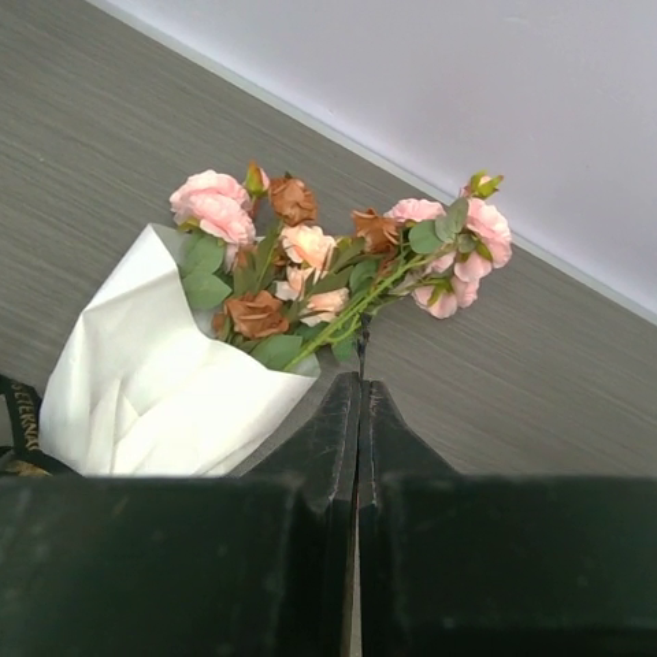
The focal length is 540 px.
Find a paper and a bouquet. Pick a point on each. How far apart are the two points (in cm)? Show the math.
Paper: pixel (149, 397), depth: about 39.7 cm
Bouquet: pixel (189, 359), depth: about 42.7 cm
Offset across the image: about 3.3 cm
Depth offset = 42.7 - 39.7 = 3.0 cm
Distance = sqrt(offset across the image^2 + depth offset^2) = sqrt(3.3^2 + 3.0^2) = 4.5 cm
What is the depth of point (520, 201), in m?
0.68
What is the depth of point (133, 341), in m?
0.40
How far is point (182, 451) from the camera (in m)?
0.38
